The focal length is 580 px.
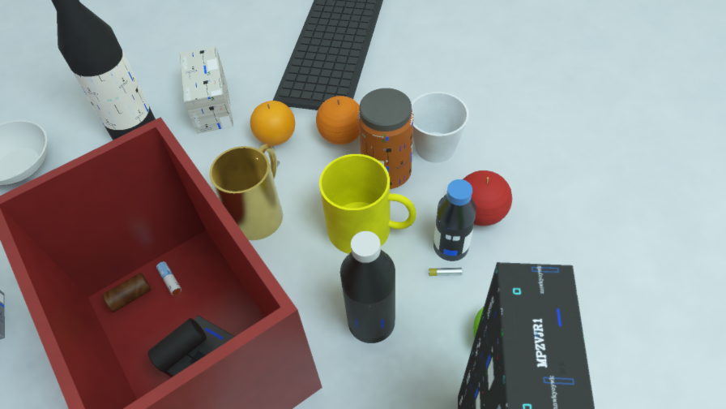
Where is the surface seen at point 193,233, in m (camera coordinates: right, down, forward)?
(-0.241, 0.041, 0.827)

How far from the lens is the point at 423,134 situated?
835 mm

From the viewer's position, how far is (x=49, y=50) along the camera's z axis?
1.091m

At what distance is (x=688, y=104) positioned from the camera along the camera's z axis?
0.942 m

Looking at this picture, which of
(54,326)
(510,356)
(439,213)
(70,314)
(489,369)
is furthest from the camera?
(439,213)

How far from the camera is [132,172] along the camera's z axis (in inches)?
27.02

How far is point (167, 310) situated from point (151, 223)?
0.116 metres

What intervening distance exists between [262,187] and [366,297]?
0.219 metres

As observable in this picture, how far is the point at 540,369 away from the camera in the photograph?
37.9 centimetres

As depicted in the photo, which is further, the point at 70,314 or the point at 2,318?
the point at 2,318

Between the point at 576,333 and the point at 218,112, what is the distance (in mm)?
692

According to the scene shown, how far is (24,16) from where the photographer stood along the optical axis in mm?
1155

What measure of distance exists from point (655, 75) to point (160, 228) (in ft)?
2.728

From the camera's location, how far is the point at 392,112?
2.513 feet

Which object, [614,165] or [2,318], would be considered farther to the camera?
[614,165]

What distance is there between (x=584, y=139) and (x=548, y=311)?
0.580 metres

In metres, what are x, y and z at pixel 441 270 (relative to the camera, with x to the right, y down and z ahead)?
(0.104, 0.088, 0.776)

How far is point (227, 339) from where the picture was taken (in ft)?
2.341

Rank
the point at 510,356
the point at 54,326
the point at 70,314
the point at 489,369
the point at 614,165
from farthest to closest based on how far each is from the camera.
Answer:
the point at 614,165 → the point at 70,314 → the point at 54,326 → the point at 489,369 → the point at 510,356

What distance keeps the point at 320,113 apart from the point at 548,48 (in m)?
0.444

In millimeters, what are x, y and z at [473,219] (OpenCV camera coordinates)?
(139, 19, 730)

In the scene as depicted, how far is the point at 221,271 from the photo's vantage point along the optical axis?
0.799m
